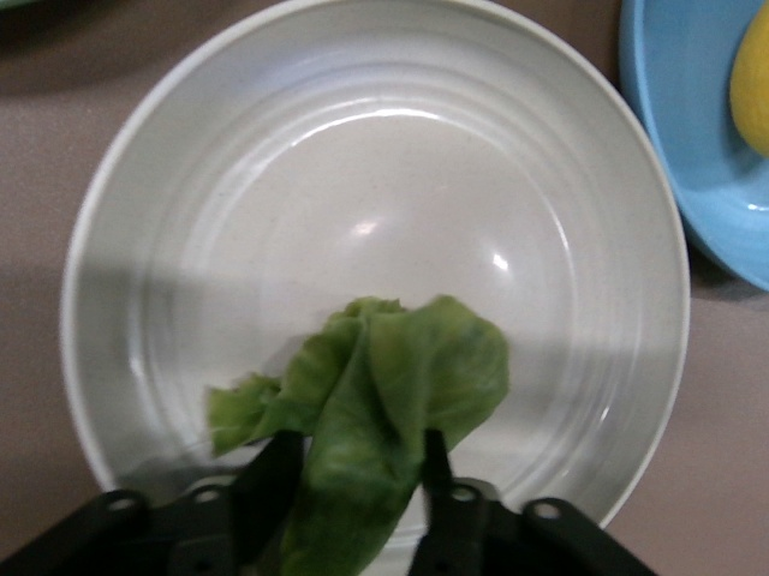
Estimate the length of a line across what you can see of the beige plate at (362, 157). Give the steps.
True size ≈ 20.2 cm
Edge pixels: (72, 237), (687, 271)
Size in the image = √((687 − 72)² + (271 − 237)²) = 616 px
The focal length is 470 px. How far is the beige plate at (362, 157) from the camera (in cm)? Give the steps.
Depth = focal length × true size ÷ size in the image = 470 × 20.2 ÷ 616 = 15.4 cm
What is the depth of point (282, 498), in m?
0.130
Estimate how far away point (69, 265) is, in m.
0.123
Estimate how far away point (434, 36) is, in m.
0.136
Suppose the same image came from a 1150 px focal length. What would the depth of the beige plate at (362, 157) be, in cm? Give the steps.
Depth = focal length × true size ÷ size in the image = 1150 × 20.2 ÷ 616 = 37.7 cm
